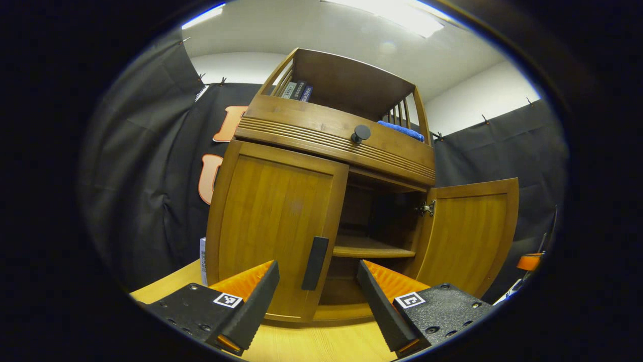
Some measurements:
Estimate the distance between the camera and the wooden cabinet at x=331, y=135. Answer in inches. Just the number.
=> 14.0
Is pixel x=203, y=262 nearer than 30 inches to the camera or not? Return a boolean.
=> True
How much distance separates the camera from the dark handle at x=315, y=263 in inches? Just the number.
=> 10.8
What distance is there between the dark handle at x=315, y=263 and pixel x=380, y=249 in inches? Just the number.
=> 8.7
